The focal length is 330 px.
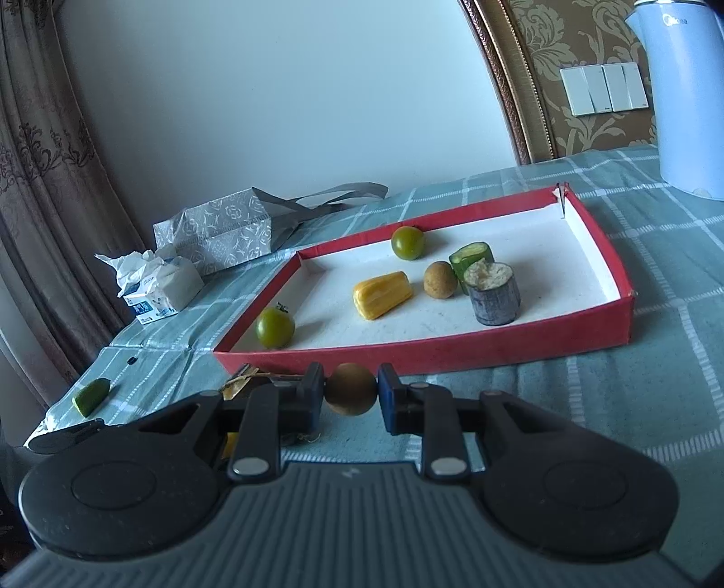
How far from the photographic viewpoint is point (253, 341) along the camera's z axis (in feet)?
1.017

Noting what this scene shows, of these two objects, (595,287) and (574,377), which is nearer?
(574,377)

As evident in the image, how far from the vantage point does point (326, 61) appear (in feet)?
1.995

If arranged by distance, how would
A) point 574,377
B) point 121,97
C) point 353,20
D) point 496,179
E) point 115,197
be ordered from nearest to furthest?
point 574,377 → point 496,179 → point 353,20 → point 121,97 → point 115,197

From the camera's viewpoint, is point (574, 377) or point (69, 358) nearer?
point (574, 377)

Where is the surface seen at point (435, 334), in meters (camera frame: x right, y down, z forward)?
(0.061, 0.033, 0.233)

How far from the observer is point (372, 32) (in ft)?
1.771

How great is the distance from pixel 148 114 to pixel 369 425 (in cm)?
110.1

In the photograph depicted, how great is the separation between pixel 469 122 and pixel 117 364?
0.778m

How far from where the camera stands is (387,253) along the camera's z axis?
36.6 cm

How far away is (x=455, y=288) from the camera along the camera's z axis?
0.255m

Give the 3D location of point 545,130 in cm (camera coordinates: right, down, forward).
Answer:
(34.5, -27.7, 47.6)

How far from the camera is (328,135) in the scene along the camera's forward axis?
2.321 feet

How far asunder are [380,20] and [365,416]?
698 millimetres

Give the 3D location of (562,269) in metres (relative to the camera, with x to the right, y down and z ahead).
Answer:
(0.166, -0.014, 0.225)

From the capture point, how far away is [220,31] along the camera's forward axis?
2.040 feet

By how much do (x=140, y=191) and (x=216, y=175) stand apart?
0.389 m

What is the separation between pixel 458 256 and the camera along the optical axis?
0.789 ft

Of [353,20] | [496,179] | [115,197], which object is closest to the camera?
[496,179]

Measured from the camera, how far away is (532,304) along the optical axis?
0.213 meters

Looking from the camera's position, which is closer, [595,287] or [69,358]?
[595,287]

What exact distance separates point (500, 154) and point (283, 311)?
55.3 cm

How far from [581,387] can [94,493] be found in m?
0.202
